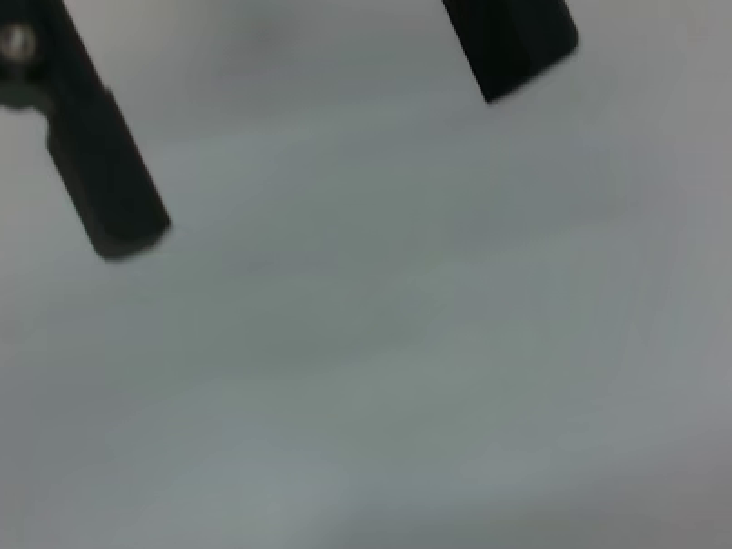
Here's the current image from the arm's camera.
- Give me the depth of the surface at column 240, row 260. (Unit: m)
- I'd estimate 0.248 metres.
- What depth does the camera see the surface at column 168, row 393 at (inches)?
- That's 9.5 inches.
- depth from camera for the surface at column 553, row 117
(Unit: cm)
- Around 25.4 centimetres.
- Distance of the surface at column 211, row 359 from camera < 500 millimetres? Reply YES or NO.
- YES.
